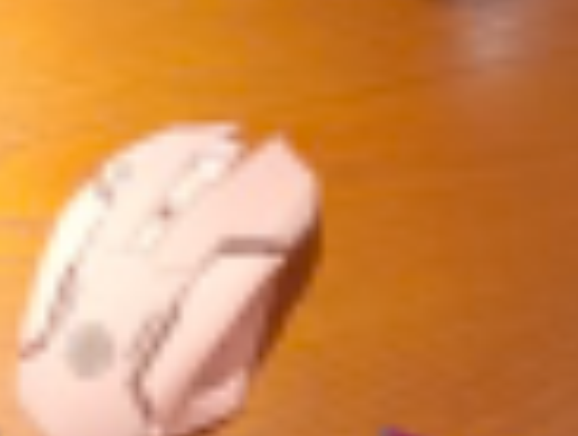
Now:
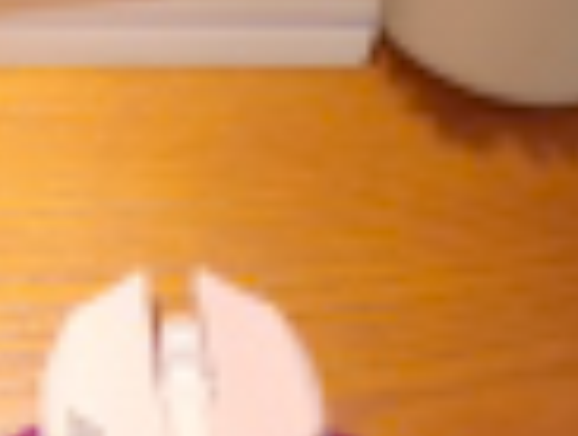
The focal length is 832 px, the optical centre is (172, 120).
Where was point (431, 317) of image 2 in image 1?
[233, 77]
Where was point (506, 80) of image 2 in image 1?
out of view
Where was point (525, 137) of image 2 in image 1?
out of view
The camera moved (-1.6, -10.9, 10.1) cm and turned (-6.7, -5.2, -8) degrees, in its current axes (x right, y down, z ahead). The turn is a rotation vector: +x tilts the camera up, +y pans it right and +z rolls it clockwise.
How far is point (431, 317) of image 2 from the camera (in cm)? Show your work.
Match in image 1: (233, 77)
Lens distortion: too large to triangulate
Depth by eye ≈ 23.2 cm
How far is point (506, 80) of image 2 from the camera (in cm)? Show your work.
Match in image 1: out of view, so can't triangulate
Depth by eye ≈ 27.5 cm
